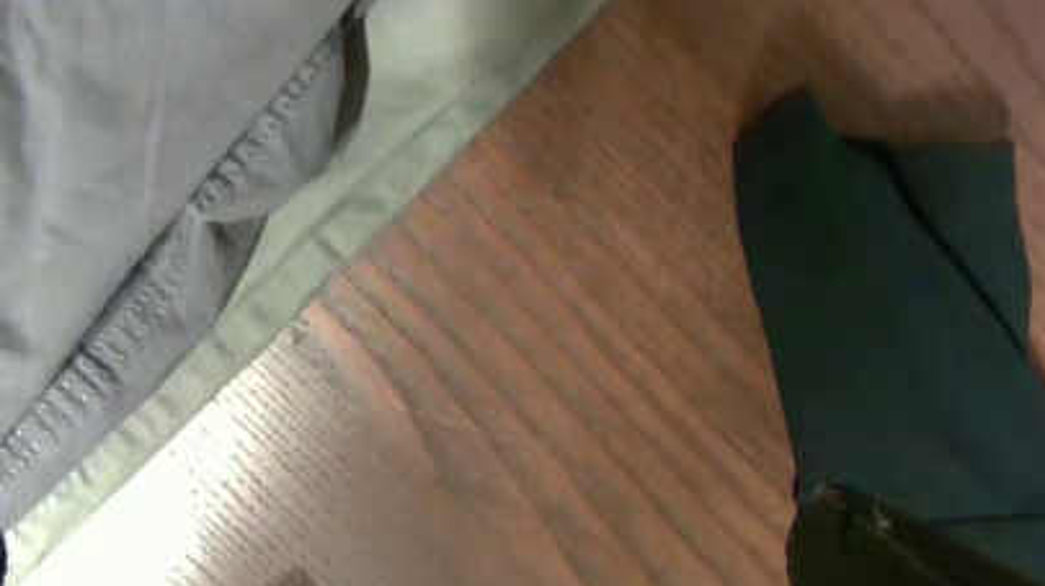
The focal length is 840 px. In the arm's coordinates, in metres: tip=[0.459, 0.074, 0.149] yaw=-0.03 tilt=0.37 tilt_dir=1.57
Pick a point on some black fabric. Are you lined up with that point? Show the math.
Black fabric: at (883, 236)
Spot straight below the gripper: (400, 302)
Gap right in the picture ≈ 0.141 m
Gap up in the picture ≈ 0.022 m
Picture right, in the arm's axes = (cos(yaw), sin(yaw)) = (cos(-0.03), sin(-0.03)) = (1.000, -0.030)
Picture up, in the arm's axes = (-sin(yaw), cos(yaw)) = (0.030, 1.000)
Move = gap right * picture right + gap up * picture up = 0.141 * (1.000, -0.030) + 0.022 * (0.030, 1.000) = (0.142, 0.018) m
New position = tip + move = (0.459, 0.074) + (0.142, 0.018) = (0.601, 0.092) m
Distance to move = sqrt(0.142^2 + 0.018^2) = 0.143 m
Lined up (within 0.02 m)? 0.143 >= 0.02, so no
